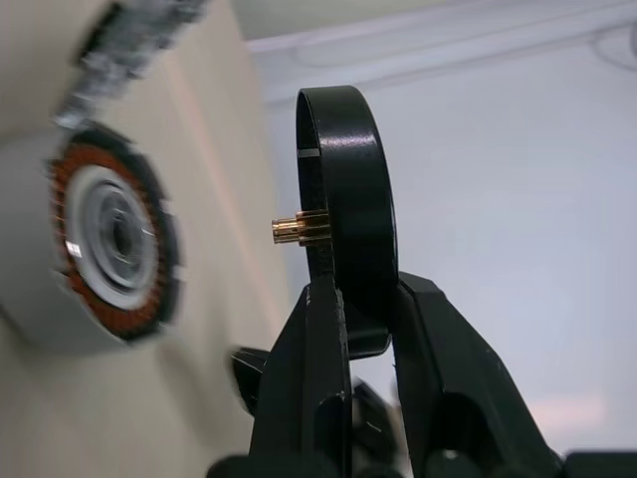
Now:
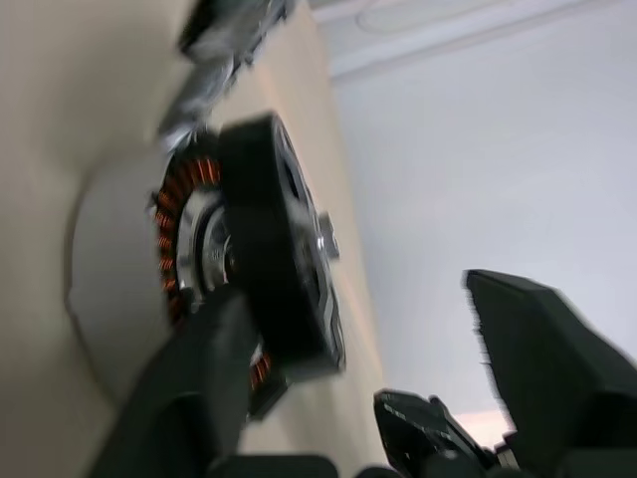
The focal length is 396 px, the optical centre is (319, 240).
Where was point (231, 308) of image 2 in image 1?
on the gripper
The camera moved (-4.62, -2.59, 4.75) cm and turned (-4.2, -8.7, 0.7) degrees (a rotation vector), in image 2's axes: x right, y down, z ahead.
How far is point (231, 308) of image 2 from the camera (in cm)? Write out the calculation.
Match in image 1: it moves with the camera, so can't triangulate
Depth by eye ≈ 8.8 cm
